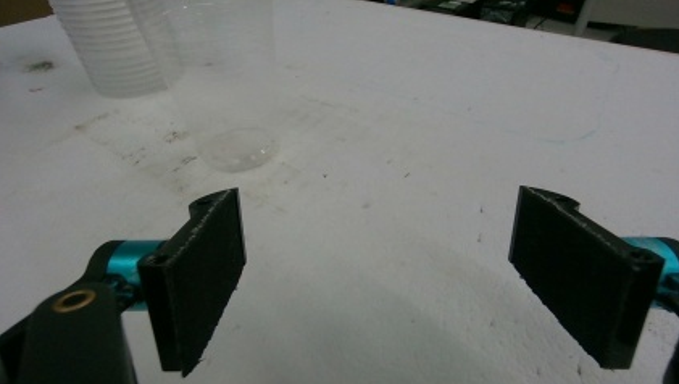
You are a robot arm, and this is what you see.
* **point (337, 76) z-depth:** 28 cm
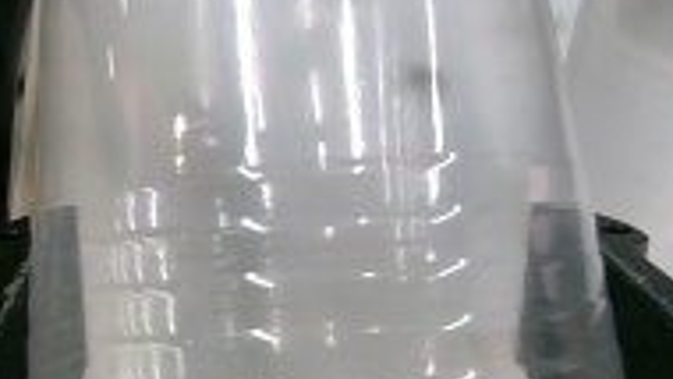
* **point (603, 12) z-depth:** 23 cm
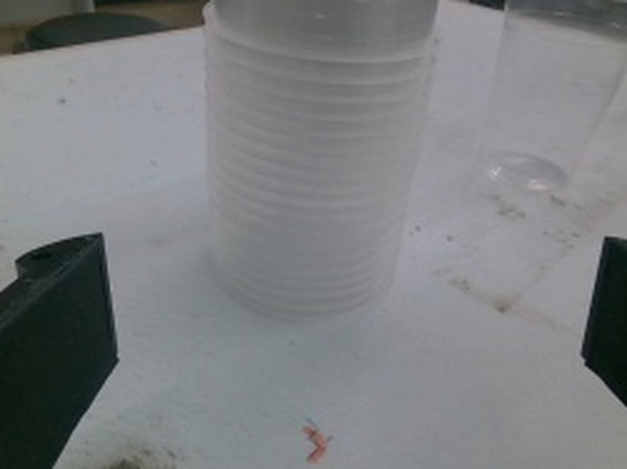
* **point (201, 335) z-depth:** 17 cm
